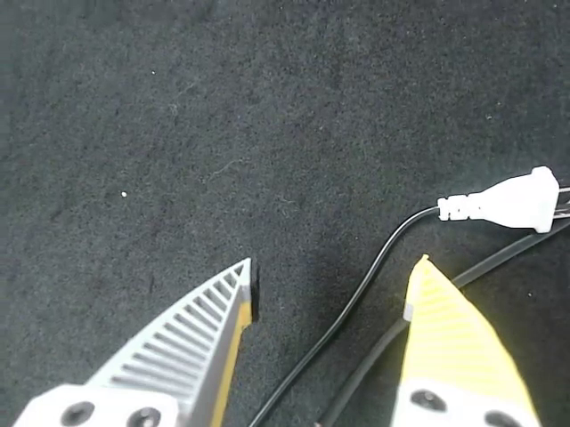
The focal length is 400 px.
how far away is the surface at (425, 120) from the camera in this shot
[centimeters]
17.1 centimeters.
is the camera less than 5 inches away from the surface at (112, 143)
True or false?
False.
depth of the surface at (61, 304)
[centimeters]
16.7 centimeters.
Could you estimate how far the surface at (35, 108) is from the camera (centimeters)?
18.0 centimeters.
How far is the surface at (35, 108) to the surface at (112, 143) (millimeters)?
39 millimeters.
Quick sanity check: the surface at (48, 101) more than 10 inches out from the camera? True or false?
False.
